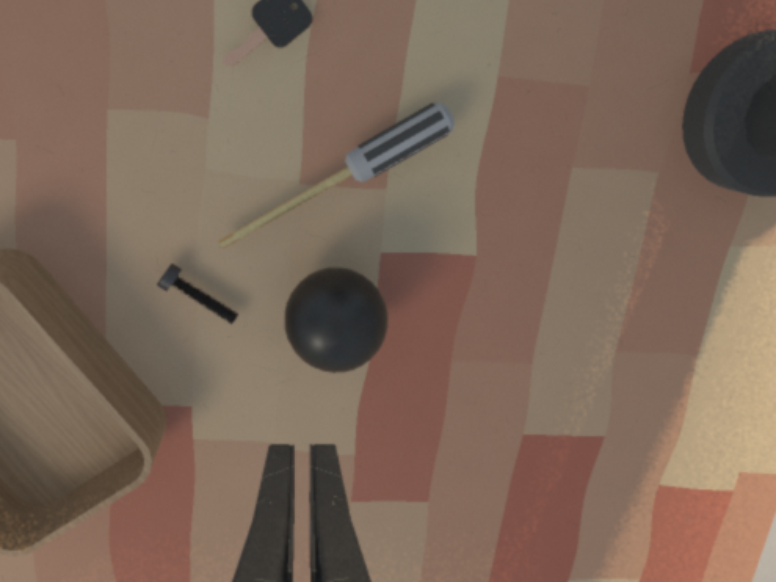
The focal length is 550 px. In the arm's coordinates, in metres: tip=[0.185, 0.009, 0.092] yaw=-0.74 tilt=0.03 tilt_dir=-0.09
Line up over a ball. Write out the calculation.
Ball: at (336, 320)
Spot straight below the gripper: (295, 249)
Offset right in the picture: about 0.020 m
Offset up in the picture: about -0.021 m
Picture right, in the arm's axes = (cos(yaw), sin(yaw)) = (cos(-0.74), sin(-0.74)) = (0.738, -0.674)
Picture up, in the arm's axes = (-sin(yaw), cos(yaw)) = (0.674, 0.738)
Move = offset right * picture right + offset up * picture up = 0.020 * (0.738, -0.674) + (-0.021) * (0.674, 0.738) = (0.001, -0.029) m
Target = tip + move = (0.185, 0.009) + (0.001, -0.029) = (0.186, -0.020) m
Length of the move = sqrt(0.001^2 + (-0.029)^2) = 0.029 m
Lined up before the move (within 0.02 m)? 0.029 >= 0.02, so no
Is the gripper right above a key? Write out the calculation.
Key: at (275, 22)
Spot straight below the gripper: (295, 249)
Offset right in the picture: about -0.010 m
Offset up in the picture: about 0.124 m
Picture right, in the arm's axes = (cos(yaw), sin(yaw)) = (cos(-0.74), sin(-0.74)) = (0.738, -0.674)
Picture up, in the arm's axes = (-sin(yaw), cos(yaw)) = (0.674, 0.738)
Move = offset right * picture right + offset up * picture up = -0.010 * (0.738, -0.674) + 0.124 * (0.674, 0.738) = (0.076, 0.098) m
Target = tip + move = (0.185, 0.009) + (0.076, 0.098) = (0.261, 0.107) m
Length of the move = sqrt(0.076^2 + 0.098^2) = 0.124 m
Lined up (within 0.02 m)? 0.124 >= 0.02, so no
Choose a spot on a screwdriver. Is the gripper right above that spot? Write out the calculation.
Screwdriver: at (369, 159)
Spot straight below the gripper: (295, 249)
Offset right in the picture: about 0.039 m
Offset up in the picture: about 0.055 m
Picture right, in the arm's axes = (cos(yaw), sin(yaw)) = (cos(-0.74), sin(-0.74)) = (0.738, -0.674)
Picture up, in the arm's axes = (-sin(yaw), cos(yaw)) = (0.674, 0.738)
Move = offset right * picture right + offset up * picture up = 0.039 * (0.738, -0.674) + 0.055 * (0.674, 0.738) = (0.066, 0.014) m
Target = tip + move = (0.185, 0.009) + (0.066, 0.014) = (0.251, 0.023) m
Length of the move = sqrt(0.066^2 + 0.014^2) = 0.067 m
Lined up (within 0.02 m)? 0.067 >= 0.02, so no
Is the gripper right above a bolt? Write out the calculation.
Bolt: at (195, 294)
Spot straight below the gripper: (295, 249)
Offset right in the picture: about -0.057 m
Offset up in the picture: about -0.024 m
Picture right, in the arm's axes = (cos(yaw), sin(yaw)) = (cos(-0.74), sin(-0.74)) = (0.738, -0.674)
Picture up, in the arm's axes = (-sin(yaw), cos(yaw)) = (0.674, 0.738)
Move = offset right * picture right + offset up * picture up = -0.057 * (0.738, -0.674) + (-0.024) * (0.674, 0.738) = (-0.058, 0.021) m
Target = tip + move = (0.185, 0.009) + (-0.058, 0.021) = (0.127, 0.030) m
Length of the move = sqrt((-0.058)^2 + 0.021^2) = 0.062 m
Lined up (within 0.02 m)? 0.062 >= 0.02, so no
